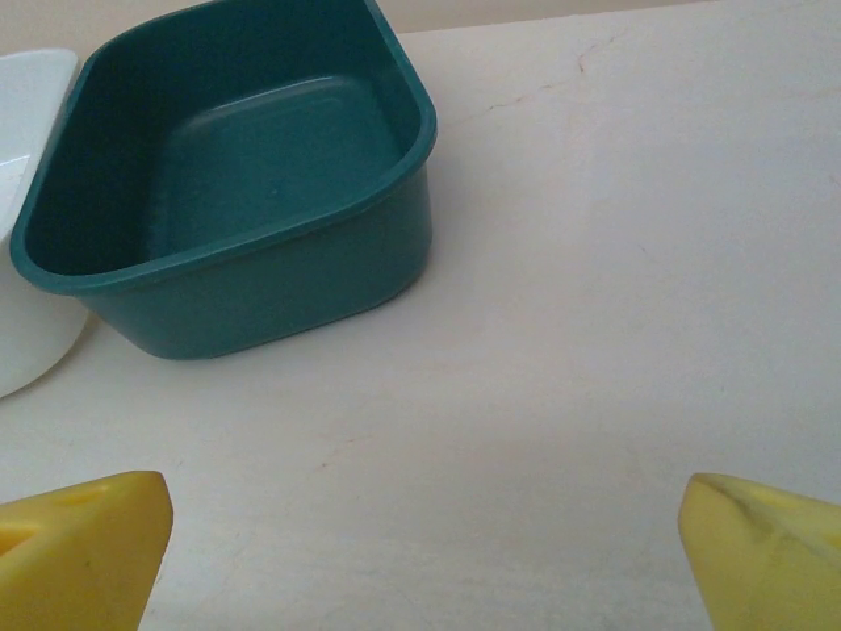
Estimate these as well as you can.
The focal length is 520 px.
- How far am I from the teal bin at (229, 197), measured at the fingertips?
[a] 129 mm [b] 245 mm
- b
